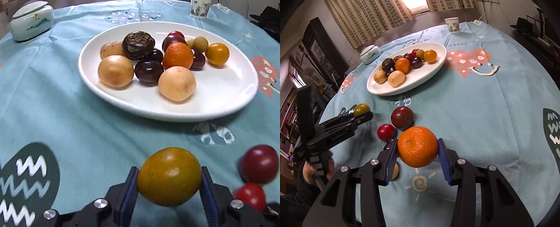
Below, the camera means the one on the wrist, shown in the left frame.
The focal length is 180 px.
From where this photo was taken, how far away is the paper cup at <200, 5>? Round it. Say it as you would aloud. forty-four centimetres
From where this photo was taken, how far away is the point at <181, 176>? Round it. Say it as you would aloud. nine centimetres
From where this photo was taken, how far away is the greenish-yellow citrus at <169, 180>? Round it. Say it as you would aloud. nine centimetres
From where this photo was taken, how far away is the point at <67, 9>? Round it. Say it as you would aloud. fifty-three centimetres
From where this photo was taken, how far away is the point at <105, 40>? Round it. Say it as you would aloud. twenty-seven centimetres
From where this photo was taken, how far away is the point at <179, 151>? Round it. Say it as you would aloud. ten centimetres
